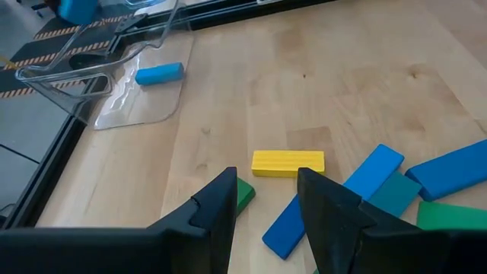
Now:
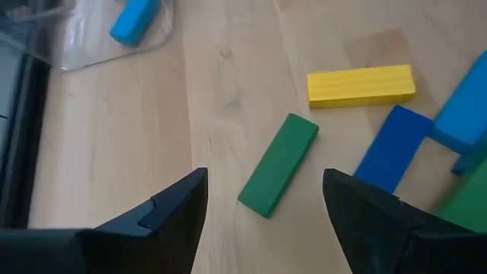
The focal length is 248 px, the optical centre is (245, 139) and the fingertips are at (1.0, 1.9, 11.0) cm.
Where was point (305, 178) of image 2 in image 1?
[239, 230]
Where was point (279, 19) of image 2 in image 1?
[248, 110]
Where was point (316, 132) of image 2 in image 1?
[252, 192]
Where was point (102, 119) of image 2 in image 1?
[108, 167]
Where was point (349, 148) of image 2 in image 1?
[276, 207]
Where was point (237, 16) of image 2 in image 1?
[221, 106]
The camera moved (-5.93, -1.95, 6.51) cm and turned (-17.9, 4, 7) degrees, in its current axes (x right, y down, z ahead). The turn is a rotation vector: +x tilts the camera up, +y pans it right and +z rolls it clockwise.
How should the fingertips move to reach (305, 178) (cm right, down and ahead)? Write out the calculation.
Match in image 1: (239, 230)
Lens distortion: small
With the camera's turn undone = (239, 230) rotated by (17.9, -4, -7) degrees = (228, 150)
Disparity in x = 228 − 305 = -77 px
Pixels from centre = 228 − 245 = -17 px
Depth = (focal length × move right − pixels from centre × move ahead) ÷ disparity = (248 × (-5.93) − (-17) × 6.51) ÷ (-77) = (-1470.64 − (-110.67)) ÷ (-77) = -1359.97 ÷ (-77) = 17.7 cm
Right of the camera = (x − centre x) × depth ÷ focal length = (305 − 245) × 17.7 ÷ 248 = 4.3 cm
Down from the camera = (y − centre y) × depth ÷ focal length = (178 − 139) × 17.7 ÷ 248 = 2.8 cm
Offset = (right, down, depth) − fingertips = (4.3, 2.8, 17.7) − (1.0, 1.9, 11.0) = (3.3, 0.9, 6.7) cm
Is that point where the fingertips would close? no
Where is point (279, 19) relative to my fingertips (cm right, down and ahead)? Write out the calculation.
Match in image 1: (248, 110)
Lens distortion: small
With the camera's turn undone = (248, 110) rotated by (17.9, -4, -7) degrees = (221, 27)
Disparity in x = 221 − 279 = -58 px
Pixels from centre = 221 − 245 = -24 px
Depth = (focal length × move right − pixels from centre × move ahead) ÷ disparity = (248 × (-5.93) − (-24) × 6.51) ÷ (-58) = (-1470.64 − (-156.24)) ÷ (-58) = -1314.4 ÷ (-58) = 22.7 cm
Right of the camera = (x − centre x) × depth ÷ focal length = (279 − 245) × 22.7 ÷ 248 = 3.1 cm
Down from the camera = (y − centre y) × depth ÷ focal length = (19 − 139) × 22.7 ÷ 248 = -11.0 cm
Offset = (right, down, depth) − fingertips = (3.1, -11.0, 22.7) − (1.0, 1.9, 11.0) = (2.1, -12.9, 11.7) cm
Is that point where the fingertips would close? no
